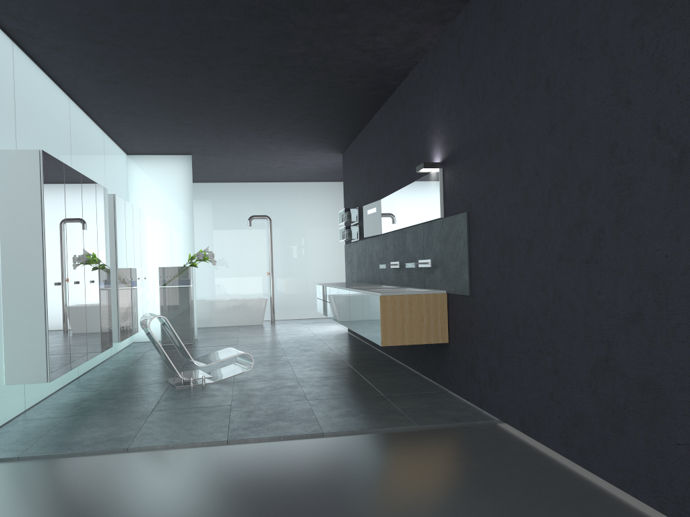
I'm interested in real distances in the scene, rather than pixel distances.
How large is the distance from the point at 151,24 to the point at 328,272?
436 inches

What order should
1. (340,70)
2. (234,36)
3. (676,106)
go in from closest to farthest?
1. (676,106)
2. (234,36)
3. (340,70)

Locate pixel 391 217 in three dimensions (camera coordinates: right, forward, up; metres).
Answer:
(0.66, 8.54, 0.78)

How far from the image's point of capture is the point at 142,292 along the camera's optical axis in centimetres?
1094

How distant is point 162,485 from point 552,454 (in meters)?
2.70

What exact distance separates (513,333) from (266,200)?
1219 cm

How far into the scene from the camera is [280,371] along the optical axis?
803 cm

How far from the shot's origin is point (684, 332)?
2.94 m

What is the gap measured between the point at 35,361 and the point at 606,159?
17.0 feet

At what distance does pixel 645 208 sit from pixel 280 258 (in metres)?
13.5

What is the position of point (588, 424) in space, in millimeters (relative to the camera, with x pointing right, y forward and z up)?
(1551, 3805, -975)

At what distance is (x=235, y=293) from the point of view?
52.9ft

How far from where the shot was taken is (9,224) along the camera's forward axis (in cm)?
561

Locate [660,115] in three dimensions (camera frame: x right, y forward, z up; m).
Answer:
(1.62, 3.06, 0.80)

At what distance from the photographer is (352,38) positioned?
20.7 feet

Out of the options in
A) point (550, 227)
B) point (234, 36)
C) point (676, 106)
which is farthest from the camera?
point (234, 36)

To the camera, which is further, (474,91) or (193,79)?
(193,79)

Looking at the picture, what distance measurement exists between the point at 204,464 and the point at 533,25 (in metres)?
3.96

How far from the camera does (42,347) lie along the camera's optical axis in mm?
5660

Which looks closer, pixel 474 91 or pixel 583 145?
pixel 583 145

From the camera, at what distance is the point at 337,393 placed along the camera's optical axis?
21.3 ft

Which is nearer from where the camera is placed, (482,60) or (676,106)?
(676,106)

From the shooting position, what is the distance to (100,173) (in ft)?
31.8
